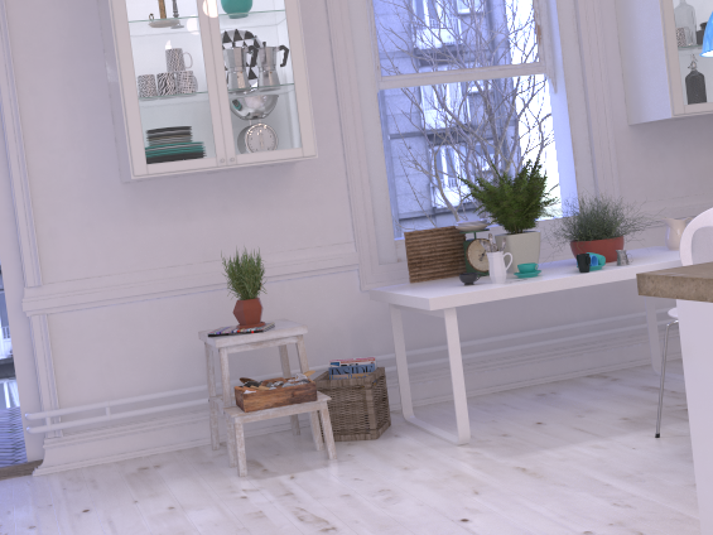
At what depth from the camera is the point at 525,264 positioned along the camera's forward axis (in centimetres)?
483

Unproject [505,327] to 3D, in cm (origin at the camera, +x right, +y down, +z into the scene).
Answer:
(74, 30, 565)

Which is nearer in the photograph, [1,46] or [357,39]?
[1,46]

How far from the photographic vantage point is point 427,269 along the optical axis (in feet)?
17.0

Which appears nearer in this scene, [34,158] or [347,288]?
[34,158]

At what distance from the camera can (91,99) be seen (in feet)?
16.3

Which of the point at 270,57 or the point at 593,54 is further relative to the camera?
the point at 593,54

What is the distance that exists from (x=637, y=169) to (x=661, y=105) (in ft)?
1.44

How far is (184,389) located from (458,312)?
55.7 inches

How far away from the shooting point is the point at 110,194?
16.5 ft

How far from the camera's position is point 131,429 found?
507 centimetres

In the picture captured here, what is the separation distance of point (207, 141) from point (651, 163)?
2.45 metres

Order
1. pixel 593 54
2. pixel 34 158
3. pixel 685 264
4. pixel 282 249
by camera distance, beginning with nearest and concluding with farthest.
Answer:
pixel 685 264 < pixel 34 158 < pixel 282 249 < pixel 593 54

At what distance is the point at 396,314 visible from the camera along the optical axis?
5113 millimetres

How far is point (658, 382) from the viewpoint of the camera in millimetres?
5339

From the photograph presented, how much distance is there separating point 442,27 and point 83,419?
2603 mm

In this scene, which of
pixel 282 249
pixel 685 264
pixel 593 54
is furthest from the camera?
pixel 593 54

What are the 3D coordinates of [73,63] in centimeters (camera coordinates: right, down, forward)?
(-126, -91, 495)

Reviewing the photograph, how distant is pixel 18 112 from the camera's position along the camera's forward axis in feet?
15.9

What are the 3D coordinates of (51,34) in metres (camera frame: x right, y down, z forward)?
(-1.36, -1.04, 4.91)

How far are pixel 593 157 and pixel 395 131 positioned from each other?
11.0ft

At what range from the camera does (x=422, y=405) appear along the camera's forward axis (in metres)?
5.43

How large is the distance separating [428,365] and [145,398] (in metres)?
1.37
